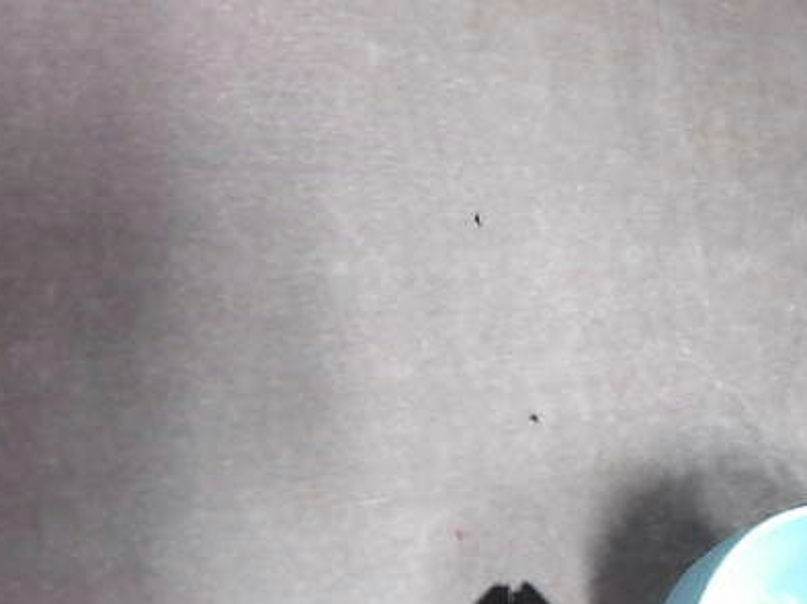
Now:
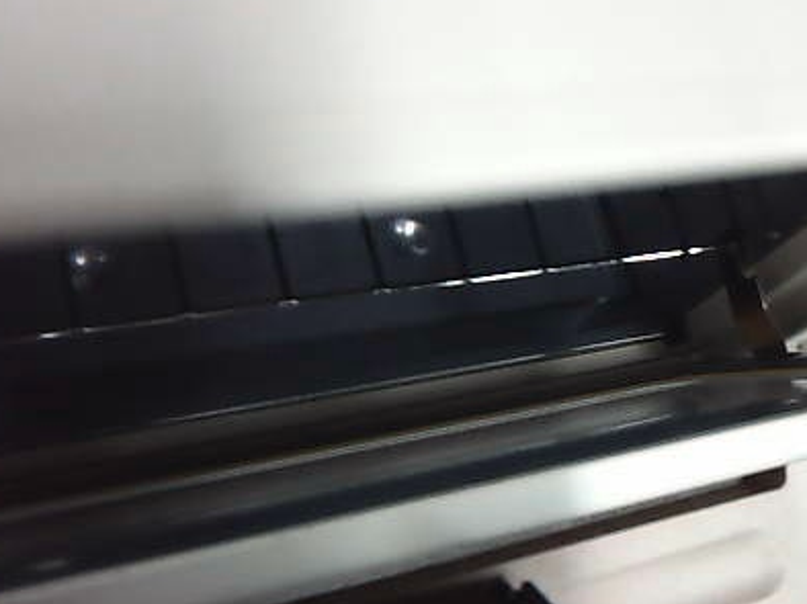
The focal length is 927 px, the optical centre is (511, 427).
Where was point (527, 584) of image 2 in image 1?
on the gripper
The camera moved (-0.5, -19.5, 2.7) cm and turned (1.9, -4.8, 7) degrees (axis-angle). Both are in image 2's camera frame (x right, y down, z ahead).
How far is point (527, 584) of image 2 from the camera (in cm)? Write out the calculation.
Match in image 1: it moves with the camera, so can't triangulate
Estimated depth ≈ 13.4 cm
